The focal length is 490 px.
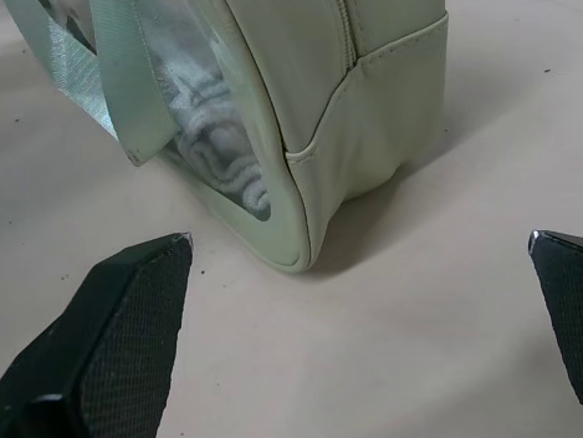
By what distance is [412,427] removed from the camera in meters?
0.156

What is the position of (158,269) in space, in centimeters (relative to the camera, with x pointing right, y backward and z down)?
(-2.2, -8.4, 0.8)

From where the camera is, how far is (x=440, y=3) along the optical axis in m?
0.168

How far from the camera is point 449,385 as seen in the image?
0.161 meters

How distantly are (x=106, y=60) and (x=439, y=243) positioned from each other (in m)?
0.145

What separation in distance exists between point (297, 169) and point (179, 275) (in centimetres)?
7.3

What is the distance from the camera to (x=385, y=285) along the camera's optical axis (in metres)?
0.194

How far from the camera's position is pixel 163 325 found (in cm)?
8.5

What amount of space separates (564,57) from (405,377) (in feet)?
0.627

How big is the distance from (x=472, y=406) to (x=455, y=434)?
0.010m

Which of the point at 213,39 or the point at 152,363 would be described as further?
the point at 213,39

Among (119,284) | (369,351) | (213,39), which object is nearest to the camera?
(119,284)

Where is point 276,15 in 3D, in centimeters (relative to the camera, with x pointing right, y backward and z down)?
(-0.4, -13.4, -5.6)

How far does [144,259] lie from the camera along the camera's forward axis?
8.1 cm

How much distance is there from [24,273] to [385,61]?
7.84 inches

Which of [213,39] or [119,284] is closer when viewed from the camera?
[119,284]

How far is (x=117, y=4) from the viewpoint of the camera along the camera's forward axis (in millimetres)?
159

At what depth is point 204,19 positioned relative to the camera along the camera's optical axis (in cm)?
13.3

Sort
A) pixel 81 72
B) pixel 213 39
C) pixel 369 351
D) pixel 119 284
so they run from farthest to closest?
pixel 81 72 > pixel 369 351 > pixel 213 39 > pixel 119 284

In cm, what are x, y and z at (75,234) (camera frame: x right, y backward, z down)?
(-11.0, -25.4, 0.8)

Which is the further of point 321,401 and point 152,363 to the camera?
point 321,401

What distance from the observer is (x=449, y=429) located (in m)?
0.151

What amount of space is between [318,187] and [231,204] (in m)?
0.057
